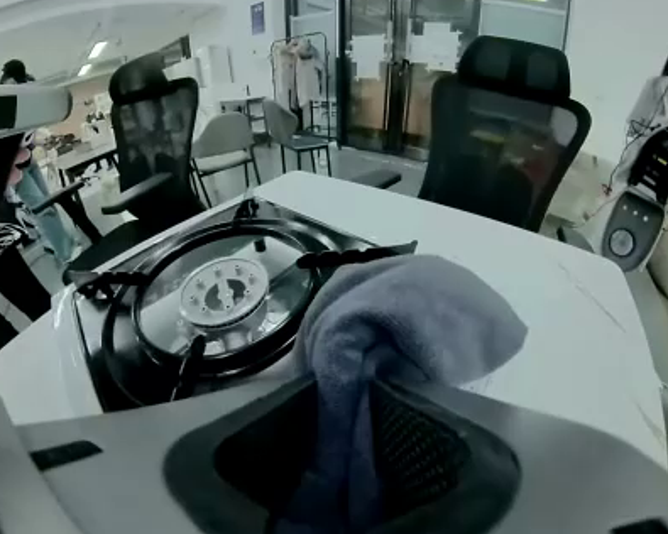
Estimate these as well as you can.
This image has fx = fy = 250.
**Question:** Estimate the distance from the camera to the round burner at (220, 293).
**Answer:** 7.1 inches

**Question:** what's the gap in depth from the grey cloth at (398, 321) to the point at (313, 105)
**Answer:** 120.1 inches

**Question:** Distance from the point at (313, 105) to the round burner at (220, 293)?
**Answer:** 147.0 inches

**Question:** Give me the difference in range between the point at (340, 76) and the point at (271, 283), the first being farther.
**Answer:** 103.3 inches

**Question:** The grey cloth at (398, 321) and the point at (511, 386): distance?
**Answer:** 7.0 inches

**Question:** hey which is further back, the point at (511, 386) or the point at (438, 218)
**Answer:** The point at (438, 218)

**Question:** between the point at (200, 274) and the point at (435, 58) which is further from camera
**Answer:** The point at (435, 58)

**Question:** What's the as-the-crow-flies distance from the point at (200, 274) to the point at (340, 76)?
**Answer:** 141.8 inches

